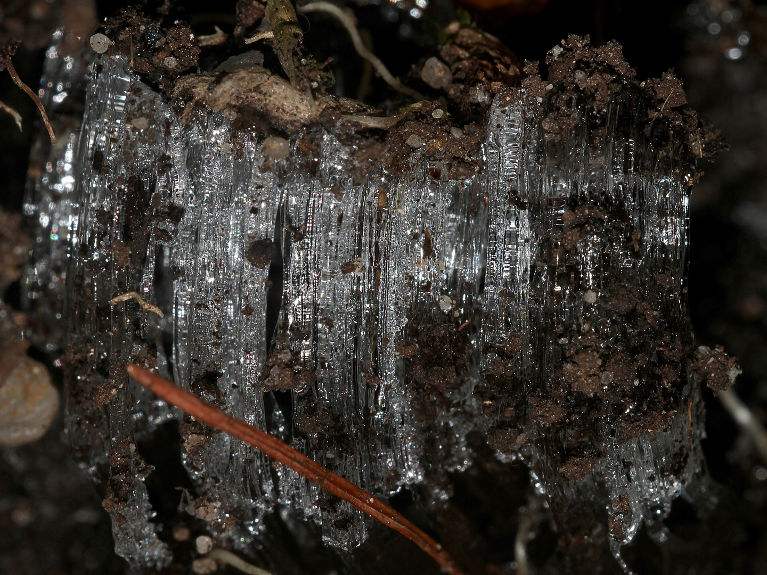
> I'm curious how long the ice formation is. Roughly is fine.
6 centimeters.
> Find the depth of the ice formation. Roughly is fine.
6 centimeters.
